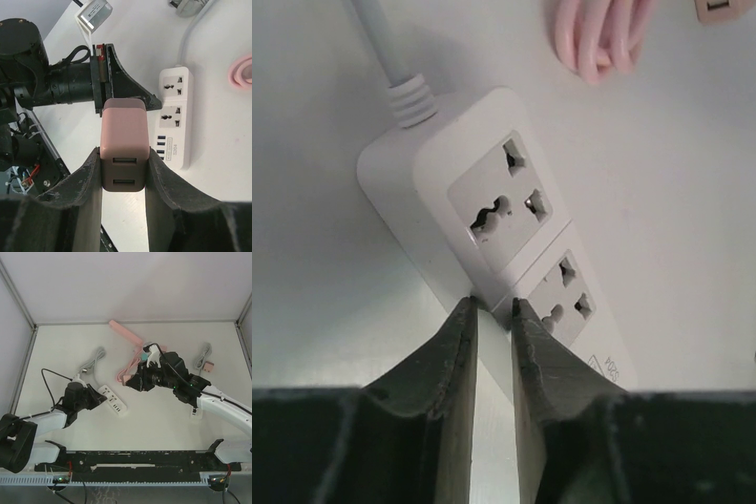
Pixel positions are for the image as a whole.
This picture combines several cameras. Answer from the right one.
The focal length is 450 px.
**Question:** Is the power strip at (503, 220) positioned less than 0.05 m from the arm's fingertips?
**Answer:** Yes.

